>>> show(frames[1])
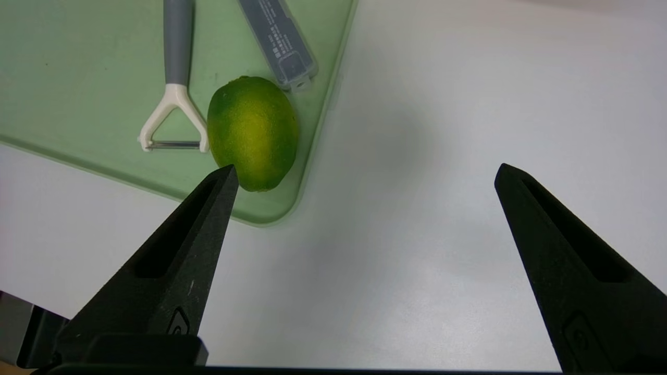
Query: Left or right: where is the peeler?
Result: left
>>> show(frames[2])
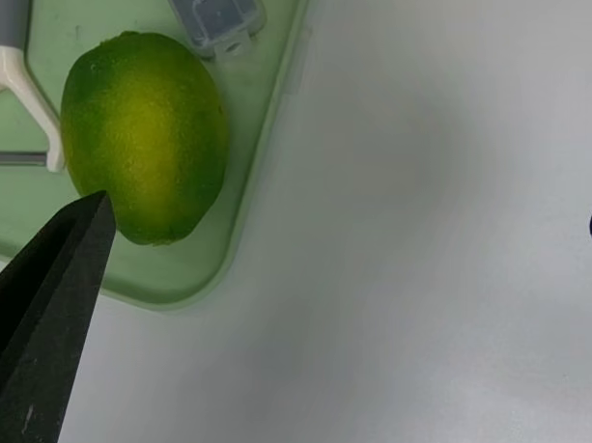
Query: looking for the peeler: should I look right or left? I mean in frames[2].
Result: left
